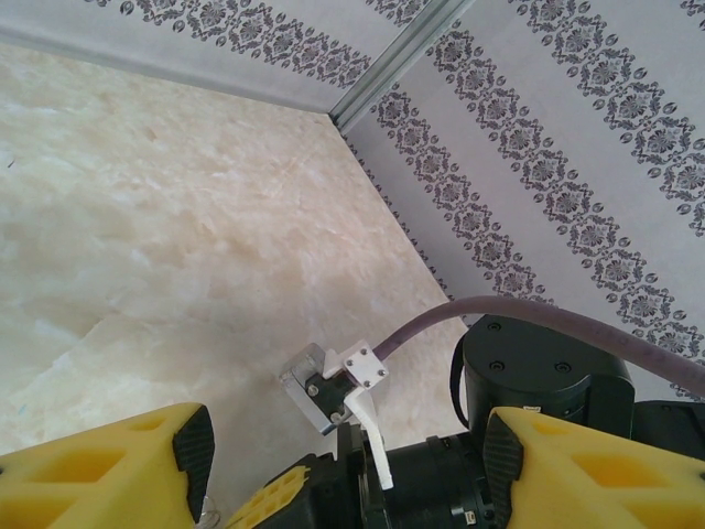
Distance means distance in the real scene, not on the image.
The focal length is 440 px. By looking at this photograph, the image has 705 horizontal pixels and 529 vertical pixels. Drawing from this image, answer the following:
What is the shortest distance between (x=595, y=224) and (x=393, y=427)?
429 millimetres

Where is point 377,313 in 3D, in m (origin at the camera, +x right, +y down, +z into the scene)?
(0.038, 0.053, 0.508)

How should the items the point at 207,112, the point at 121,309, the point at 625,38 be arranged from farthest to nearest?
the point at 625,38, the point at 207,112, the point at 121,309

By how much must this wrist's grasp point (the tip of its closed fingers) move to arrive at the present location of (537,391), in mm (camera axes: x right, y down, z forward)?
(79, 17, 86)

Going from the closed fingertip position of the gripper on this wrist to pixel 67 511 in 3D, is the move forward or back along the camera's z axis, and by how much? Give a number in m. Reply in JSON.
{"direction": "back", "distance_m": 0.037}

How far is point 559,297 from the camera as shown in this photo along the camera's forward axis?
65.8 centimetres

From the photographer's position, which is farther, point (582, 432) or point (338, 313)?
point (338, 313)

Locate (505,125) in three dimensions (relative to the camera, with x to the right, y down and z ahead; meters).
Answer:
(0.247, -0.220, 0.665)

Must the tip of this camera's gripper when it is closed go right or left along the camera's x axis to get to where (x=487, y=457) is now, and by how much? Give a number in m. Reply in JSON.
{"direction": "right", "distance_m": 0.030}

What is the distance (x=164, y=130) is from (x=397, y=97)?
45.3cm

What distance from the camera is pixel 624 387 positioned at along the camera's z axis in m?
0.179

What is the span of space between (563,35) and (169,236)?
598 millimetres

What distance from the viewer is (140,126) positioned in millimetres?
406

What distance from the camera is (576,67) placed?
1.975 ft

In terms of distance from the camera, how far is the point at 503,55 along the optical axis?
2.134 feet

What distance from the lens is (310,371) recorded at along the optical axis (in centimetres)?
23.1

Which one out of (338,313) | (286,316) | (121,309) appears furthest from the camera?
(338,313)

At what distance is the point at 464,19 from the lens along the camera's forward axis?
673 millimetres

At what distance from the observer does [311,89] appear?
27.63 inches

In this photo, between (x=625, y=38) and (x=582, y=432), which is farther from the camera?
(x=625, y=38)

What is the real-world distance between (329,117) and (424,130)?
0.583 feet

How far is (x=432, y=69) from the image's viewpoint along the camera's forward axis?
2.338 feet

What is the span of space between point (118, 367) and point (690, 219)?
671 mm

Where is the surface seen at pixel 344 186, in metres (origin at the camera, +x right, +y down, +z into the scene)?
(-0.001, -0.117, 0.627)

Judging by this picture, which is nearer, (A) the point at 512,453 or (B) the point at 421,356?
(A) the point at 512,453

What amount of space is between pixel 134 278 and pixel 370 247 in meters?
0.328

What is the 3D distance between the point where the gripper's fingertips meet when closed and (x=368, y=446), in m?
0.171
